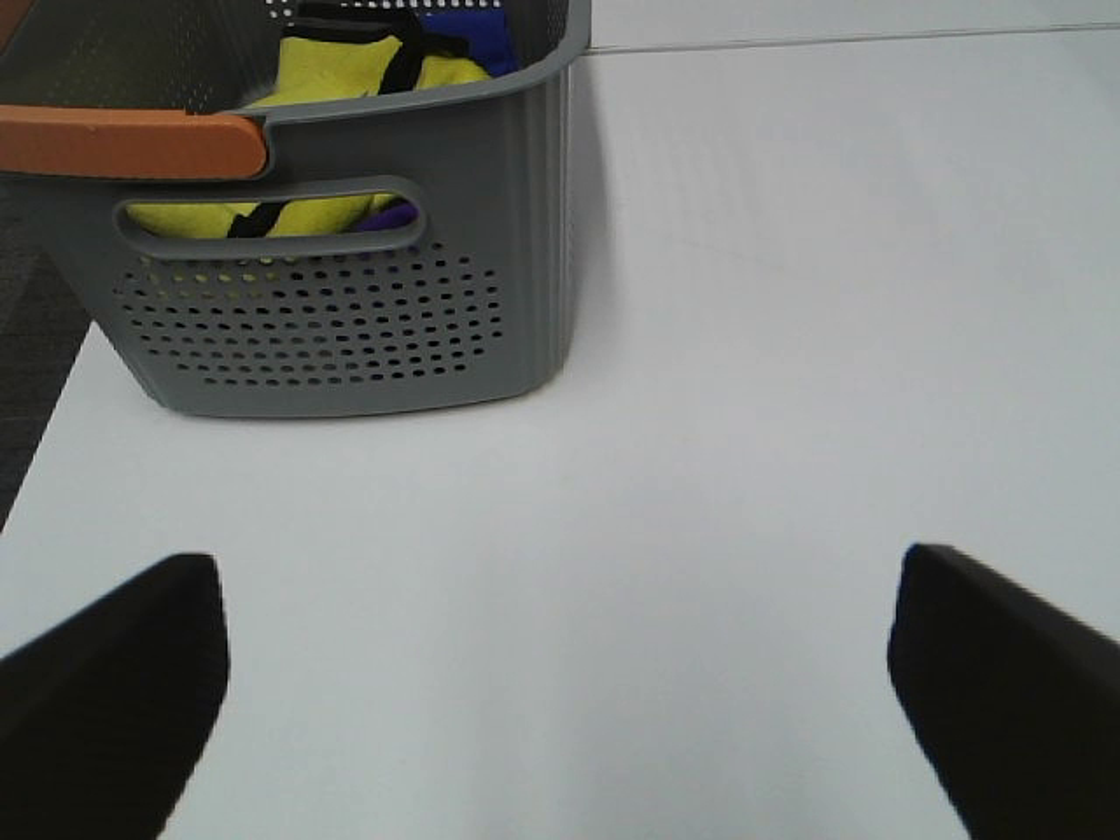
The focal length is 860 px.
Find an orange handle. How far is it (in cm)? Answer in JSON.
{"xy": [123, 144], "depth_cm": 27.8}
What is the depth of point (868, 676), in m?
0.33
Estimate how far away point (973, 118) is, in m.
0.54
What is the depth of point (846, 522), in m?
0.37
